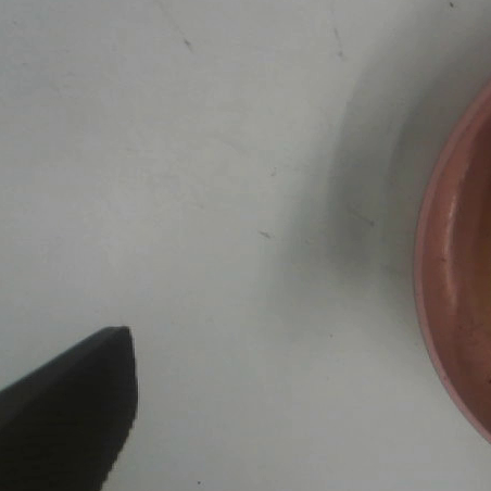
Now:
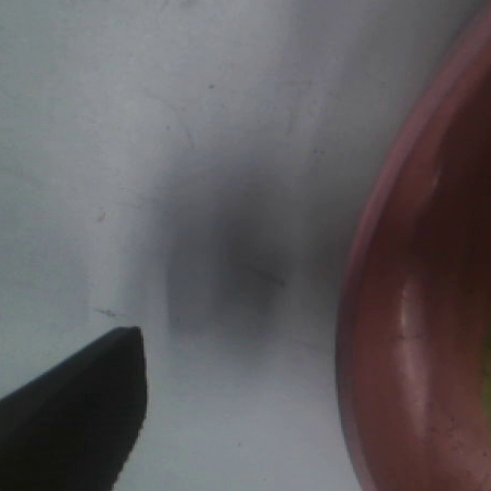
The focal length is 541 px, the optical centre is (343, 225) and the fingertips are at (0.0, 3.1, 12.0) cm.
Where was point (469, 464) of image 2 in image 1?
[483, 357]
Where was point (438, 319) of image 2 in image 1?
[466, 245]
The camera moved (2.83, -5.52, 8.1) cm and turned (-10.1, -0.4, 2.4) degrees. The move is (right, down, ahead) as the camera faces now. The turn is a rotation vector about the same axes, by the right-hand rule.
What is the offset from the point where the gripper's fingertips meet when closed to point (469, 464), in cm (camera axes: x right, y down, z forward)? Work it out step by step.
Match in image 1: (483, 357)
Lens distortion: small
With the camera's turn undone = (483, 357) rotated by (10.1, 0.4, -2.4) degrees = (487, 253)
Disparity in y = 253 - 464 = -211 px
Pixels from centre = 253 - 225 = 28 px
Depth = (focal length * move down - pixels from centre * move ahead) / disparity = (541 * (-5.52) - 28 * 8.1) / (-211) = (-2986.32 - 226.8) / (-211) = -3213.12 / (-211) = 15.2 cm
Right of the camera = (x - centre x) * depth / focal length = (469 - 343) * 15.2 / 541 = 3.5 cm
Down from the camera = (y - centre y) * depth / focal length = (464 - 225) * 15.2 / 541 = 6.7 cm
From the fingertips = (right, down, depth) - fingertips = (3.5, 6.7, 15.2) - (0.0, 3.1, 12.0) = (3.5, 3.6, 3.2) cm
Between the fingers? no
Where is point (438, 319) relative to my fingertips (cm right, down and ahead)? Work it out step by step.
Match in image 1: (466, 245)
Lens distortion: small
With the camera's turn undone = (466, 245) rotated by (10.1, 0.4, -2.4) degrees = (470, 144)
Disparity in y = 144 - 319 = -175 px
Pixels from centre = 144 - 225 = -81 px
Depth = (focal length * move down - pixels from centre * move ahead) / disparity = (541 * (-5.52) - (-81) * 8.1) / (-175) = (-2986.32 - (-656.1)) / (-175) = -2330.22 / (-175) = 13.3 cm
Right of the camera = (x - centre x) * depth / focal length = (438 - 343) * 13.3 / 541 = 2.3 cm
Down from the camera = (y - centre y) * depth / focal length = (319 - 225) * 13.3 / 541 = 2.3 cm
From the fingertips = (right, down, depth) - fingertips = (2.3, 2.3, 13.3) - (0.0, 3.1, 12.0) = (2.3, -0.8, 1.3) cm
Between the fingers? maybe
